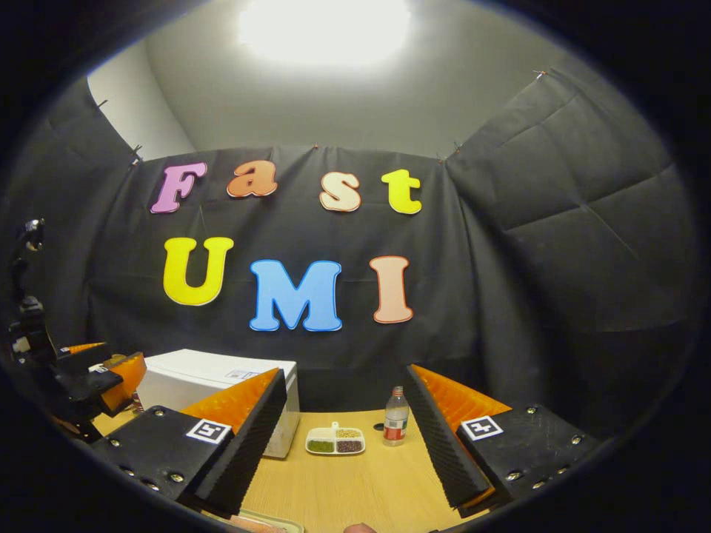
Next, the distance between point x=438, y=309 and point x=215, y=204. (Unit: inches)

I'd say 43.8 inches.

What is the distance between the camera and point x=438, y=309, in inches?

Its depth is about 36.0 inches.

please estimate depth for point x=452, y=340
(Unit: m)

0.862 meters, roughly.

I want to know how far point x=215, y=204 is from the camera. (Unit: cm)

Close to 91.8 centimeters.

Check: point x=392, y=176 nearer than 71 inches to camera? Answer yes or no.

Yes

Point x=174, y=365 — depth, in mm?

Approximately 418 millimeters.

